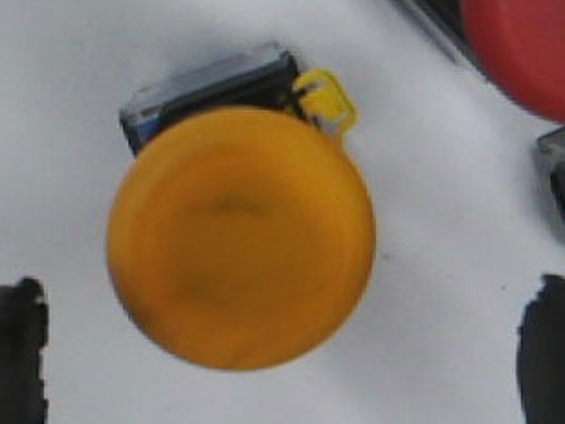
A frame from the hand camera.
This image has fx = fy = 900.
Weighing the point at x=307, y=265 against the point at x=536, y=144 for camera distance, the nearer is the point at x=307, y=265.
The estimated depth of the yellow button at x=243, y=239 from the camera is thirteen centimetres.
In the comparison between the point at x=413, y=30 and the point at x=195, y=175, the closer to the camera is the point at x=195, y=175.
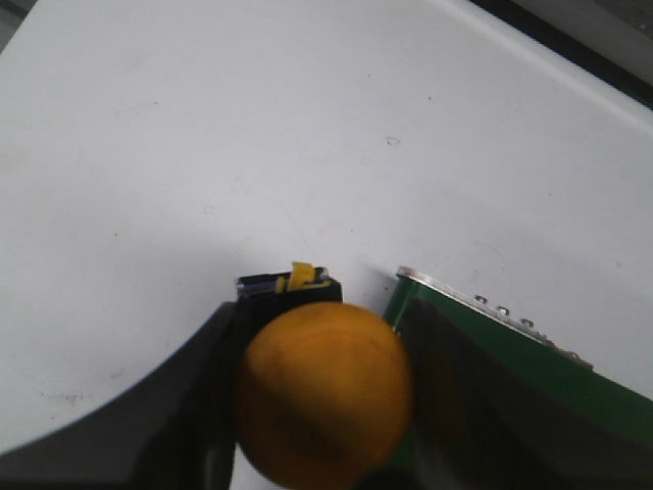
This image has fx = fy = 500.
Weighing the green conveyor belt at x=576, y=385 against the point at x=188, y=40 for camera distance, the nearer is the green conveyor belt at x=576, y=385.
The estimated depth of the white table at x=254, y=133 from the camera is thirty-two centimetres.
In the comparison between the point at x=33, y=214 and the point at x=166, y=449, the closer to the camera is the point at x=166, y=449.
